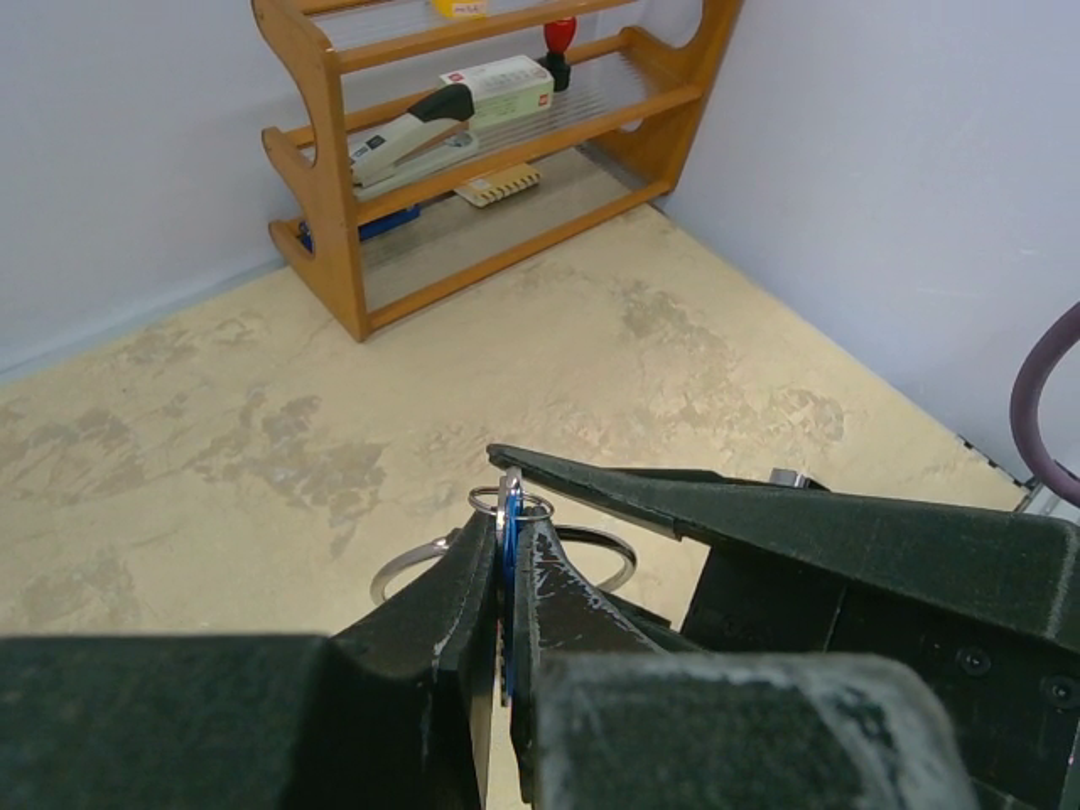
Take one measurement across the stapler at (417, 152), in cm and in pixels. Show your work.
Actual size ≈ 5.7 cm
Endpoints: (401, 115), (428, 175)
Size in the image = √((428 - 401)² + (175 - 115)²) = 66 px
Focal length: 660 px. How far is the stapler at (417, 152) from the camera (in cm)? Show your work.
Depth = focal length · actual size / size in the image = 660 · 5.7 / 66 = 57.0 cm
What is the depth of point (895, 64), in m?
0.626
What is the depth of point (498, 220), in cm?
82.7
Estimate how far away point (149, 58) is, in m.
0.553
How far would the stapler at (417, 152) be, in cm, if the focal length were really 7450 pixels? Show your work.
Depth = focal length · actual size / size in the image = 7450 · 5.7 / 66 = 643.4 cm
